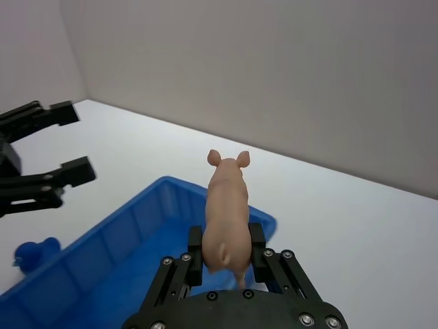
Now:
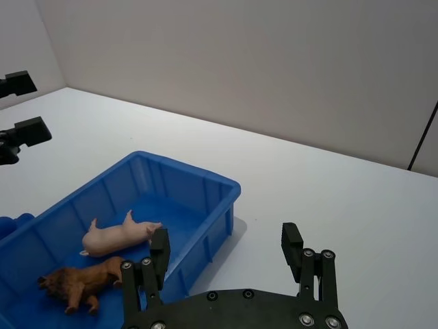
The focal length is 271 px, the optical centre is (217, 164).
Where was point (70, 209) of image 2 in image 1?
[98, 239]
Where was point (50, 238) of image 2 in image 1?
[78, 270]
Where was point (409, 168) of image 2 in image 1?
out of view
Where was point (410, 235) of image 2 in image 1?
out of view
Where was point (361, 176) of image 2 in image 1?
[396, 206]
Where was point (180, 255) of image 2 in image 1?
hidden
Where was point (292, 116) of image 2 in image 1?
[321, 139]
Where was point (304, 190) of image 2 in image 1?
[336, 220]
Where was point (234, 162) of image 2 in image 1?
[260, 185]
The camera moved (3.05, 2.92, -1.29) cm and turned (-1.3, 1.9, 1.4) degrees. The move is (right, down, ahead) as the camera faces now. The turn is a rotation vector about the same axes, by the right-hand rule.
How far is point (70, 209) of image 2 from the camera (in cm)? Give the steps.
Same point in image 1: (98, 239)
Lens distortion: small
With the camera's turn undone = (98, 239) rotated by (1.3, -1.9, -1.4) degrees = (90, 237)
Shift in y = 237 − 209 = 28 px
Pixels from centre = 237 − 164 = 73 px
Depth = (focal length × move down − pixels from centre × move ahead) ÷ shift = (271 × 2.92 − 73 × (-1.29)) ÷ 28 = (791.32 − (-94.17)) ÷ 28 = 885.49 ÷ 28 = 31.6 cm
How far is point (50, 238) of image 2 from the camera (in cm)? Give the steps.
Same point in image 1: (78, 270)
Lens distortion: small
With the camera's turn undone = (78, 270) rotated by (1.3, -1.9, -1.4) degrees = (70, 268)
Shift in y = 268 − 238 = 30 px
Pixels from centre = 268 − 164 = 104 px
Depth = (focal length × move down − pixels from centre × move ahead) ÷ shift = (271 × 2.92 − 104 × (-1.29)) ÷ 30 = (791.32 − (-134.16)) ÷ 30 = 925.48 ÷ 30 = 30.8 cm
